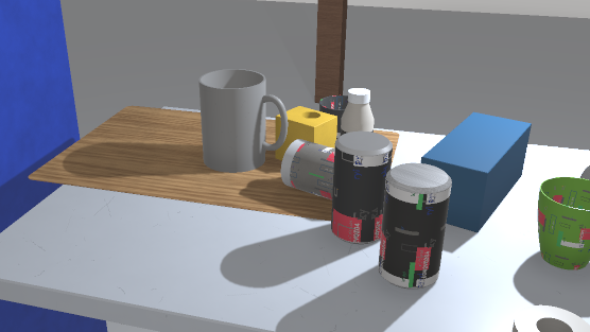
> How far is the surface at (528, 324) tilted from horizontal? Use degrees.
0°
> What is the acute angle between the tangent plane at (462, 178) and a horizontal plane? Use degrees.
90°
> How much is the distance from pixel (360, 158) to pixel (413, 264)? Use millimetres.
130 millimeters
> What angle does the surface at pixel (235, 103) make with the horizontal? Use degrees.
90°
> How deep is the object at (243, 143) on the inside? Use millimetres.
126 millimeters
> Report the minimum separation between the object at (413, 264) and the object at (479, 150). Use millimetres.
96 millimeters
